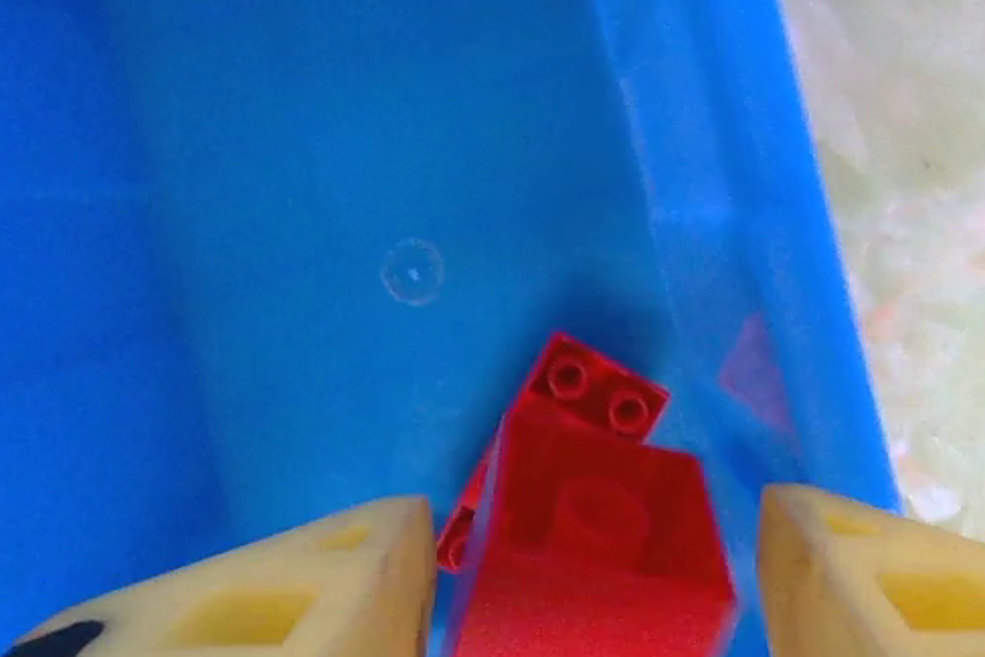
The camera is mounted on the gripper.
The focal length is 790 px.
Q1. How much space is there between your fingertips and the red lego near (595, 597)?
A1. 0.7 cm

